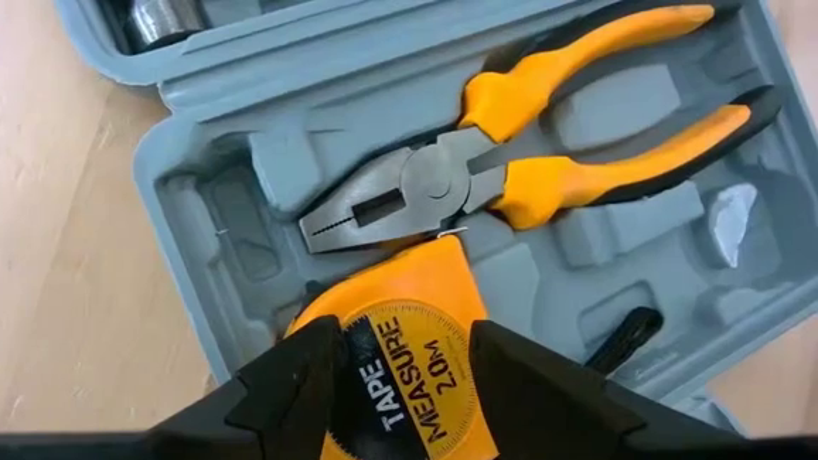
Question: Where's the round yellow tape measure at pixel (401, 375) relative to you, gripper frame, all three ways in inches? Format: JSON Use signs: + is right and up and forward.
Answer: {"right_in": -0.1, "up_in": -0.1, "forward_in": -0.4}

